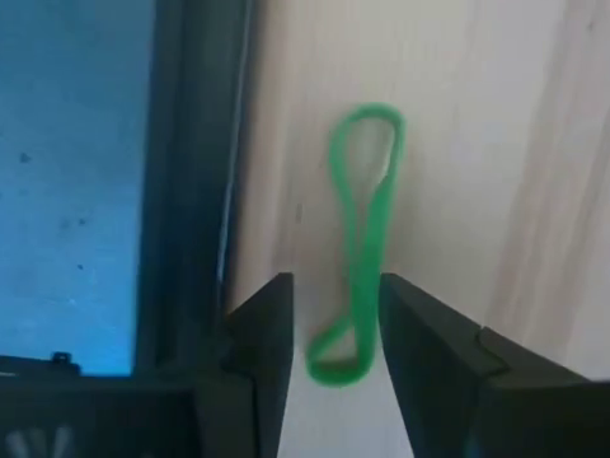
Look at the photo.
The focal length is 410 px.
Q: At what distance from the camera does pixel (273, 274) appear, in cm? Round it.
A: Its depth is about 11 centimetres.
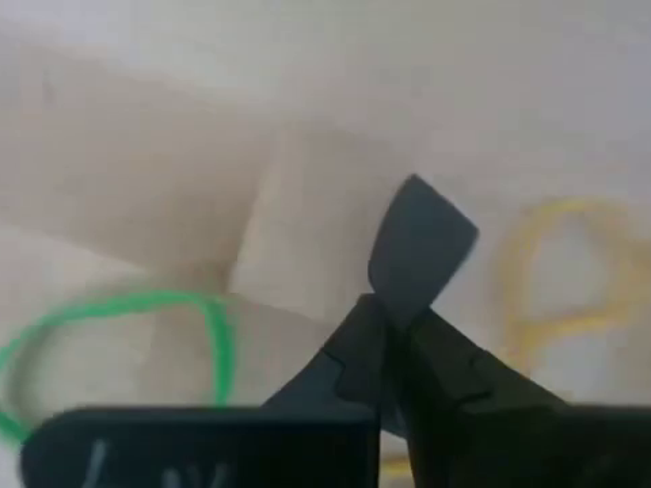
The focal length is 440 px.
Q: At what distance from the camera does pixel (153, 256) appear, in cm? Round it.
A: Its depth is about 12 centimetres.
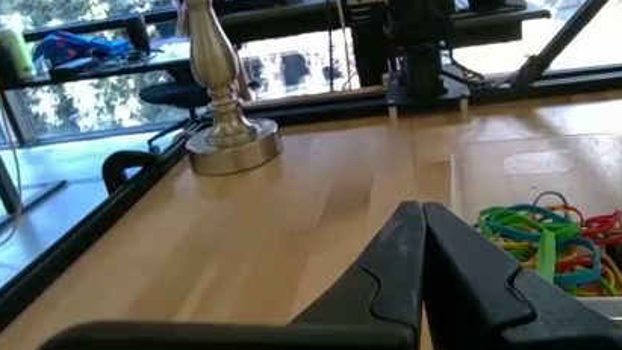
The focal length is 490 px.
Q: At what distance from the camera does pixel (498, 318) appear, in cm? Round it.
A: Its depth is about 6 centimetres.
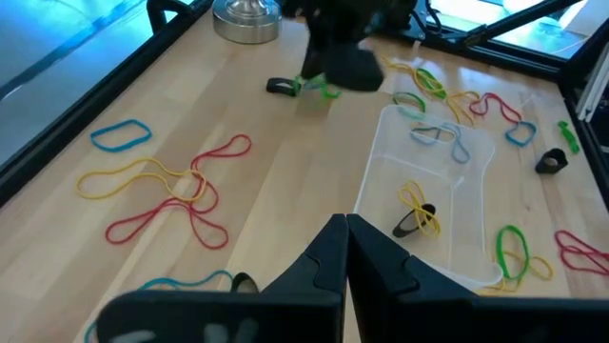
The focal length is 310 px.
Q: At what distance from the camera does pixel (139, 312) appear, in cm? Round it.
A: Its depth is about 4 centimetres.
